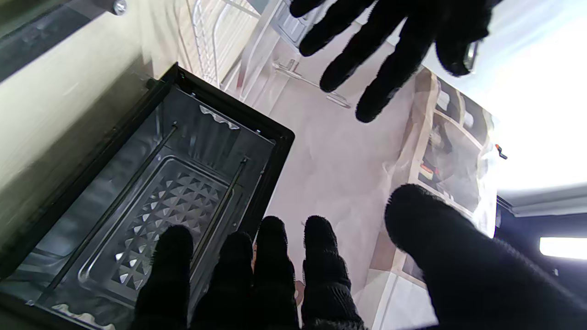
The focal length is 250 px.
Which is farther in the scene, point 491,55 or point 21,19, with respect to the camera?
point 491,55

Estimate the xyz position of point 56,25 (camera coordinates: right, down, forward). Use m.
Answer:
(-0.123, -0.076, 0.134)

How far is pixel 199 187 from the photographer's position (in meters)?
0.41

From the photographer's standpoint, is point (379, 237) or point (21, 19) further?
point (379, 237)

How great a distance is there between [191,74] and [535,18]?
109.9 centimetres

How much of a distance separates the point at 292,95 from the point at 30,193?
690 mm

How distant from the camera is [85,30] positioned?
180mm

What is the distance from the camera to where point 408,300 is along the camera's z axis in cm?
71.0

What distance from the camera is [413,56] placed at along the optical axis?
169 mm

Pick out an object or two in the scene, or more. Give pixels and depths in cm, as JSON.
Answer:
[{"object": "oven floor", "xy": [165, 206], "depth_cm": 38.4}]

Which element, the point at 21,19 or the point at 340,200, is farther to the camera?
the point at 340,200

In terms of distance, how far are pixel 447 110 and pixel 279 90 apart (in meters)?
0.66

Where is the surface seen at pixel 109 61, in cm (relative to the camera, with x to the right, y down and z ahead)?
(-15.4, -9.2, 22.1)

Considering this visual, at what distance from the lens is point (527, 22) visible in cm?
80.1

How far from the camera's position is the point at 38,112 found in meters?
0.18

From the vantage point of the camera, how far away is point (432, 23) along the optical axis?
16.1cm

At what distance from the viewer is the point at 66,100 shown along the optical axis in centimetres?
19.6

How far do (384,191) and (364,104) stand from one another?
658mm
